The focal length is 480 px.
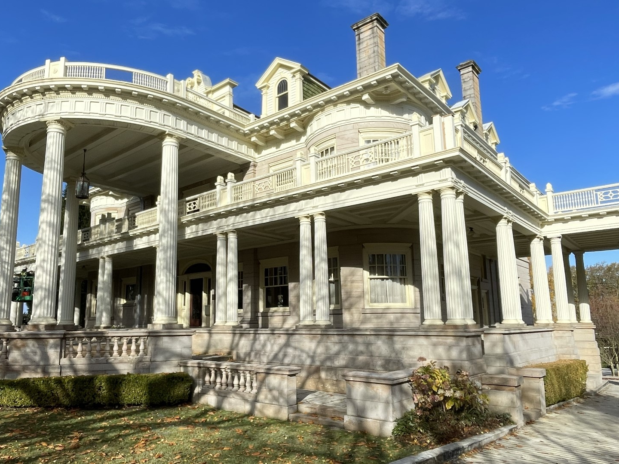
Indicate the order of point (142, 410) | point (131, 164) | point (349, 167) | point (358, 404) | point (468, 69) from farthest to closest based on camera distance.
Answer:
point (468, 69) → point (131, 164) → point (349, 167) → point (142, 410) → point (358, 404)

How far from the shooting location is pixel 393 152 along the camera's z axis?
13940 mm

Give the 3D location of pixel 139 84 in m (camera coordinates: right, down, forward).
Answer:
(-6.08, -5.29, 17.32)

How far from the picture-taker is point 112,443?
809cm

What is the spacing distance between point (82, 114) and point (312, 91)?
977 cm

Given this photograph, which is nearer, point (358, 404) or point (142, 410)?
point (358, 404)

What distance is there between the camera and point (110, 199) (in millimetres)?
30424

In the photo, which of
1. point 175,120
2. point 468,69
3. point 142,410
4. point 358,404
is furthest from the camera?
point 468,69

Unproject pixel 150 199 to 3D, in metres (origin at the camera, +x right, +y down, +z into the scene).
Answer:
(-8.59, -1.74, 26.18)

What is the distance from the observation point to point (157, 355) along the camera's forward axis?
1274 cm

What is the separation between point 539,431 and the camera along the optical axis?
31.4 feet

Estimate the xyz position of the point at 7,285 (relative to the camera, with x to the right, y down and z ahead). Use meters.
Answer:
(-11.56, 2.05, 18.68)

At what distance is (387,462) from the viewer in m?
6.94

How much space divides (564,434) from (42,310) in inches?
588

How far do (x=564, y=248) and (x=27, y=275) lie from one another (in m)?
23.0

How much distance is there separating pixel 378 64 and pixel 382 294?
9.14m

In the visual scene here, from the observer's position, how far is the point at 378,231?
17876 millimetres

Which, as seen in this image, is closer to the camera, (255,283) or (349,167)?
(349,167)

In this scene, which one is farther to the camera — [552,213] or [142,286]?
[142,286]

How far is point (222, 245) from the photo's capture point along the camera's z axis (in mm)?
18278

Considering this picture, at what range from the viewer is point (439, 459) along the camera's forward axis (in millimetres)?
7164

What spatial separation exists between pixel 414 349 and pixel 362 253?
6.64m

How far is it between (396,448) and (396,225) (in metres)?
11.0
